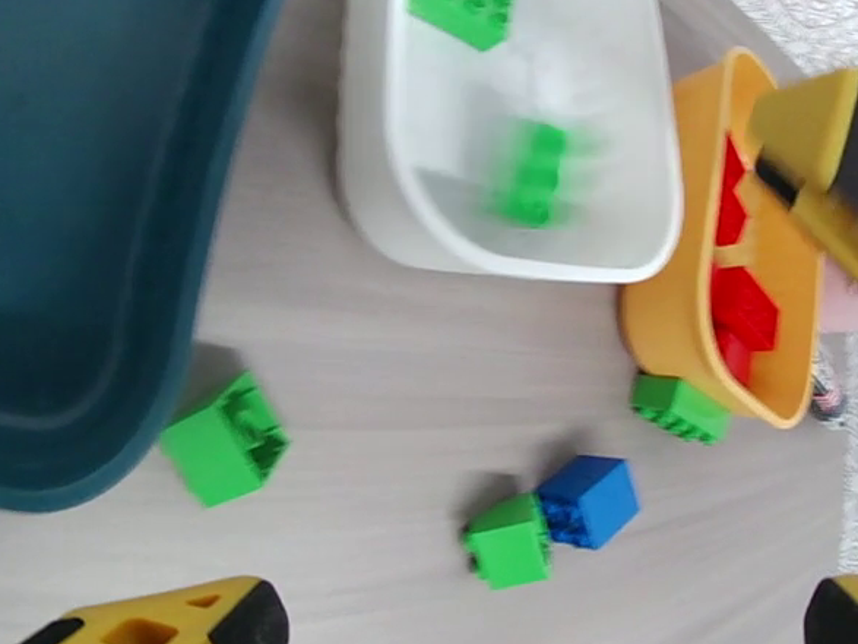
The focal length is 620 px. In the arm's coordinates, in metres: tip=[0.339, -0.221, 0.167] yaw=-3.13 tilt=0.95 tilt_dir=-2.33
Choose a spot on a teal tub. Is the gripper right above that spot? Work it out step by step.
Teal tub: pixel (53, 164)
Where the gripper would land: (229, 512)
Error right in the image: about -0.083 m
Error up in the image: about 0.117 m
Image right, in the arm's axes = (cos(yaw), sin(yaw)) = (cos(-3.13), sin(-3.13)) = (-1.000, -0.012)
Image up, in the arm's axes = (-sin(yaw), cos(yaw)) = (0.012, -1.000)
Move = error right * image right + error up * image up = -0.083 * (-1.000, -0.012) + 0.117 * (0.012, -1.000) = (0.084, -0.116) m
Goal = tip + move = (0.339, -0.221) + (0.084, -0.116) = (0.423, -0.337) m
Length of the move = sqrt(0.084^2 + (-0.116)^2) = 0.143 m
Lined up (within 0.02 m)? 0.143 >= 0.02, so no
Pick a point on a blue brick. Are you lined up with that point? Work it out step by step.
Blue brick: pixel (589, 501)
Where the gripper would land: (229, 512)
Error right in the image: about 0.160 m
Error up in the image: about 0.000 m
Image right, in the arm's axes = (cos(yaw), sin(yaw)) = (cos(-3.13), sin(-3.13)) = (-1.000, -0.012)
Image up, in the arm's axes = (-sin(yaw), cos(yaw)) = (0.012, -1.000)
Move = error right * image right + error up * image up = 0.160 * (-1.000, -0.012) + 0.000 * (0.012, -1.000) = (-0.160, -0.002) m
Goal = tip + move = (0.339, -0.221) + (-0.160, -0.002) = (0.179, -0.223) m
Length of the move = sqrt((-0.160)^2 + (-0.002)^2) = 0.160 m
Lined up (within 0.02 m)? 0.160 >= 0.02, so no
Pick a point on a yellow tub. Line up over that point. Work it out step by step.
Yellow tub: pixel (681, 325)
Where the gripper would land: (229, 512)
Error right in the image: about 0.206 m
Error up in the image: about 0.087 m
Image right, in the arm's axes = (cos(yaw), sin(yaw)) = (cos(-3.13), sin(-3.13)) = (-1.000, -0.012)
Image up, in the arm's axes = (-sin(yaw), cos(yaw)) = (0.012, -1.000)
Move = error right * image right + error up * image up = 0.206 * (-1.000, -0.012) + 0.087 * (0.012, -1.000) = (-0.205, -0.089) m
Goal = tip + move = (0.339, -0.221) + (-0.205, -0.089) = (0.134, -0.310) m
Length of the move = sqrt((-0.205)^2 + (-0.089)^2) = 0.223 m
Lined up before the move (within 0.02 m)? 0.223 >= 0.02, so no
